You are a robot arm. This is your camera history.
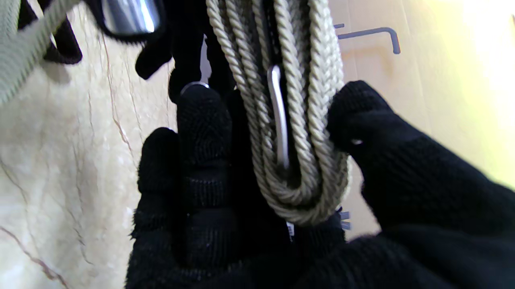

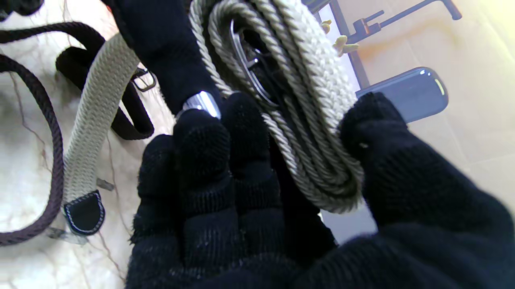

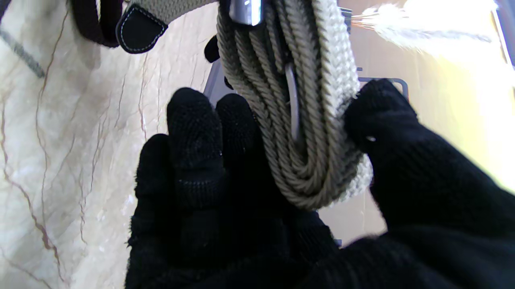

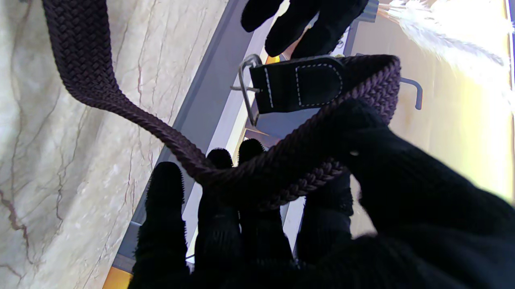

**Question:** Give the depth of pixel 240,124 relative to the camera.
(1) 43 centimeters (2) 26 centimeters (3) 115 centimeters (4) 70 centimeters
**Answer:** (1)

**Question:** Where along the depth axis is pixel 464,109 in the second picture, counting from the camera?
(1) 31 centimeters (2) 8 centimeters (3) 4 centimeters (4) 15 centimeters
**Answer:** (1)

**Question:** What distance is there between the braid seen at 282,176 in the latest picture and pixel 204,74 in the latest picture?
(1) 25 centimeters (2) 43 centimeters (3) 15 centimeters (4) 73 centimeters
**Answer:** (2)

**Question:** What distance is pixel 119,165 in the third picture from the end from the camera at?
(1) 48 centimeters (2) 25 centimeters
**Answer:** (2)

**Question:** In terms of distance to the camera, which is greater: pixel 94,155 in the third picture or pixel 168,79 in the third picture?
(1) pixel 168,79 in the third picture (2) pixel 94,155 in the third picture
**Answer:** (1)

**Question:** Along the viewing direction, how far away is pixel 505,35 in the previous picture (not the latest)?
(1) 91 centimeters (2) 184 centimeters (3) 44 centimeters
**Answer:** (3)

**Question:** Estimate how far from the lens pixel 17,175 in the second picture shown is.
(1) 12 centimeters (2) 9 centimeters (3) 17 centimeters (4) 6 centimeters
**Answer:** (3)

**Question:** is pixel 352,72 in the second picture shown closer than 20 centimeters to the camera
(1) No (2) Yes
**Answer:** (1)

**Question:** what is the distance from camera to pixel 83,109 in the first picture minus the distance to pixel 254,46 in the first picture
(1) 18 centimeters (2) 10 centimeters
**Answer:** (1)

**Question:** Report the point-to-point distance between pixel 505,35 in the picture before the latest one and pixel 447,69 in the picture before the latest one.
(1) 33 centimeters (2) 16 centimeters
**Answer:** (2)

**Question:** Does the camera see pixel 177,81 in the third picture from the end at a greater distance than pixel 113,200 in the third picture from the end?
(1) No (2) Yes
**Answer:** (1)

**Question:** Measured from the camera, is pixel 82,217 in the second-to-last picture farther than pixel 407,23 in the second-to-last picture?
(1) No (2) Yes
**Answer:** (1)

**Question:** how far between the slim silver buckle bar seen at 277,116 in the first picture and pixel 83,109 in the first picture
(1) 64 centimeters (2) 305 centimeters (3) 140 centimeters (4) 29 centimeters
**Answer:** (4)

